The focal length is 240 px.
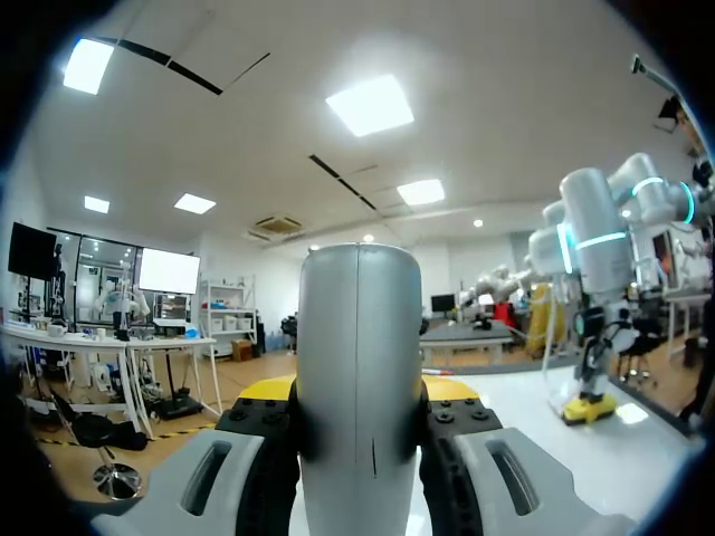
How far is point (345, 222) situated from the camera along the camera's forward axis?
172.45 inches

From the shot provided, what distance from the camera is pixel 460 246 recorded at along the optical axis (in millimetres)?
4770

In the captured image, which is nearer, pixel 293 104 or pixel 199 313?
pixel 293 104

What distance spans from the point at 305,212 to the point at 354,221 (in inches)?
38.44

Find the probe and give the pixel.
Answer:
(358, 367)

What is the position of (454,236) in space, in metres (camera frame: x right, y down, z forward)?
(1.985, -0.880, 4.856)

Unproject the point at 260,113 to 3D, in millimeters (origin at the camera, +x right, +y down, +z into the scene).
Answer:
(-914, -1461, 1601)

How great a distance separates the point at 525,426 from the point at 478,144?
272.6 centimetres

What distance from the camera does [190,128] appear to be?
4.958ft

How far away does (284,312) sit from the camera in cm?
545.8

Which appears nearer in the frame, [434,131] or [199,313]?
[434,131]

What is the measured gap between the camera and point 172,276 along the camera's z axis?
1604 mm

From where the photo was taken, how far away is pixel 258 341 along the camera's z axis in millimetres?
4578

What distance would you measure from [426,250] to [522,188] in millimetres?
2564

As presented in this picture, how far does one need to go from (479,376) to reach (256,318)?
4.906 m

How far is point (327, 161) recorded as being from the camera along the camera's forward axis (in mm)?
2491

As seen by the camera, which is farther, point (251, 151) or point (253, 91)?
point (251, 151)

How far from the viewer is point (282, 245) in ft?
17.115
